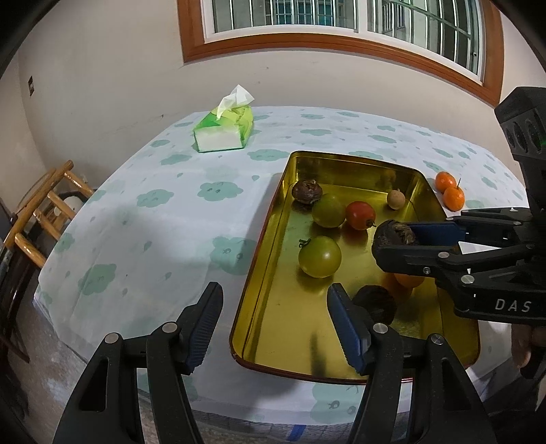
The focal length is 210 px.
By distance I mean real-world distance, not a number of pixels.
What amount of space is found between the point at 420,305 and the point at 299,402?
13.5cm

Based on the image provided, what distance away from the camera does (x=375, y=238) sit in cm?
13.9

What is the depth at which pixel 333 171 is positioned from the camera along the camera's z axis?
253mm

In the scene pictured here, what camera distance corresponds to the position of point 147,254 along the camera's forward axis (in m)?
0.21

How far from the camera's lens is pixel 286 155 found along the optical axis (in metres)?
0.34

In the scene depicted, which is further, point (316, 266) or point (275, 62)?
point (275, 62)

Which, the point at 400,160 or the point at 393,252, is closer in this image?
the point at 393,252

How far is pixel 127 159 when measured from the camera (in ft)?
3.42

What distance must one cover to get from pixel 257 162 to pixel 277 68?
0.62 m

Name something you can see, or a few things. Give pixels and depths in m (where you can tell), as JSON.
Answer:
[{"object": "red tomato", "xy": [359, 214], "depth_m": 0.202}, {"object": "orange", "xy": [407, 278]}, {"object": "green tissue box", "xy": [224, 131], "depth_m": 0.343}, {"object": "small tan fruit", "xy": [396, 199], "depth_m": 0.225}]

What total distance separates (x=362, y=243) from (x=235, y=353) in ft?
0.54

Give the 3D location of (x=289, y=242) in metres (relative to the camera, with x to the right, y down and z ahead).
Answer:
(0.015, 0.011, 0.211)

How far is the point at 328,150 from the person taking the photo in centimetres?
35.1

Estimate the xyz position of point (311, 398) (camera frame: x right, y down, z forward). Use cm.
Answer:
(2.6, 11.9, 11.3)

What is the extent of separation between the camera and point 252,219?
0.24m

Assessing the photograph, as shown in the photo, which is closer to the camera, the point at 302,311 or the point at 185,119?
the point at 302,311

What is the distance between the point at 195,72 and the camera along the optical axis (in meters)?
0.67

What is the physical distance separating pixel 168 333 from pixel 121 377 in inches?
1.11
